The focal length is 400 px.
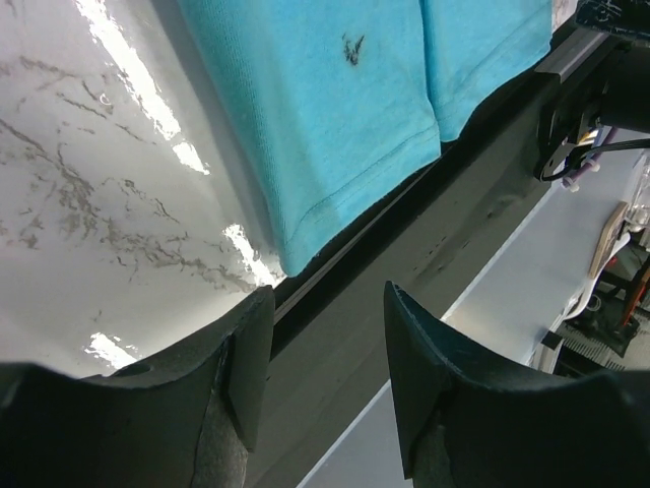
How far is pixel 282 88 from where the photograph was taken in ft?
0.420

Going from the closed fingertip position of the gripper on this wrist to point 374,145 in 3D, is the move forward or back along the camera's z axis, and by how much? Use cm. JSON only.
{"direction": "forward", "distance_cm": 2.0}

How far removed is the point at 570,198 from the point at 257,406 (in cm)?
43.8

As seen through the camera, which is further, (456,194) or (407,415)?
(456,194)

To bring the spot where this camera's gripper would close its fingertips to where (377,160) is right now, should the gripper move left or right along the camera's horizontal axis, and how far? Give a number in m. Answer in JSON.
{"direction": "right", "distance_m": 0.022}

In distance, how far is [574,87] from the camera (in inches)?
11.55

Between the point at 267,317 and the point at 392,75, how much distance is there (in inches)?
4.22

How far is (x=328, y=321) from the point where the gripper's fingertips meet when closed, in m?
0.064

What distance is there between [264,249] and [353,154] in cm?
5.3

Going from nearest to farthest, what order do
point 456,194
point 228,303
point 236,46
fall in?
point 236,46, point 228,303, point 456,194

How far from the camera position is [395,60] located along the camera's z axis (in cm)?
15.9

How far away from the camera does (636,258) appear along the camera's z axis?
2.854 metres

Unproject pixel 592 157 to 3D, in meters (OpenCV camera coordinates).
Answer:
(0.273, -0.092, 0.412)

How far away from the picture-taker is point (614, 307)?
3.103 meters

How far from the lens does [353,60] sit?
0.145 meters

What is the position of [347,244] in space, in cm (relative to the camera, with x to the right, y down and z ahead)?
(0.9, -0.1, 20.4)

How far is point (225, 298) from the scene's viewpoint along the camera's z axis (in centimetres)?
15.7

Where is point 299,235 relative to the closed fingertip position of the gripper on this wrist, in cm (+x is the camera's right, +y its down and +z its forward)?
(-1.1, -2.3, 0.6)

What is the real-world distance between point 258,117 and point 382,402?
0.246 m

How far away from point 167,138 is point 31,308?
0.060m

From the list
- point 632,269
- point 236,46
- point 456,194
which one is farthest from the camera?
point 632,269

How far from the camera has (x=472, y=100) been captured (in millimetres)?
202

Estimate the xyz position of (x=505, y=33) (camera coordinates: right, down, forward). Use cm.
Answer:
(9.1, -11.1, 20.6)

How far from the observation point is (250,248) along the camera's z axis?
0.509 feet

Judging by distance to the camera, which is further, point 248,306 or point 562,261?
point 562,261

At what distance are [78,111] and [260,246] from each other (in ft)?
0.254

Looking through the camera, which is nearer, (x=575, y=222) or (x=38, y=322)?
(x=38, y=322)
